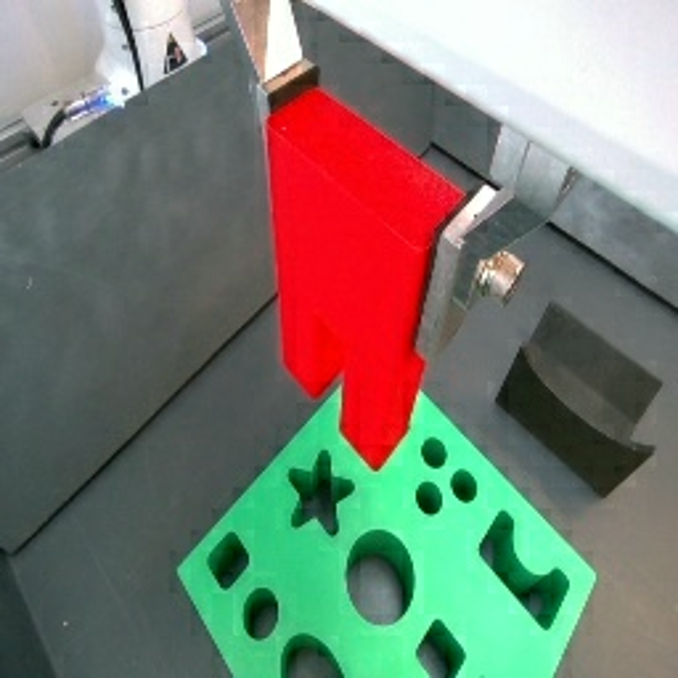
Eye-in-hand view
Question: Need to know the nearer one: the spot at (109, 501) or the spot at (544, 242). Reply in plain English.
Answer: The closer one is the spot at (109, 501).

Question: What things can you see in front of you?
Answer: A red block held in metal gripper fingers, a green board with shaped holes, a dark block with a curved cut-out, grey panels and part of a white robot.

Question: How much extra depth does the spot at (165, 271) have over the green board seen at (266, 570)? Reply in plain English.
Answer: It's 11.0 cm farther away.

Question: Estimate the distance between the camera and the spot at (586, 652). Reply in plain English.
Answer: Around 33.3 cm.

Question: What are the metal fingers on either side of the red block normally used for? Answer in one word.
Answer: Gripping

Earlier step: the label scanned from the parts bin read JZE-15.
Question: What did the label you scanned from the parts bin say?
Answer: The label on the parts bin read JZE-15.

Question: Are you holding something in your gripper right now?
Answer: Yes, you are.

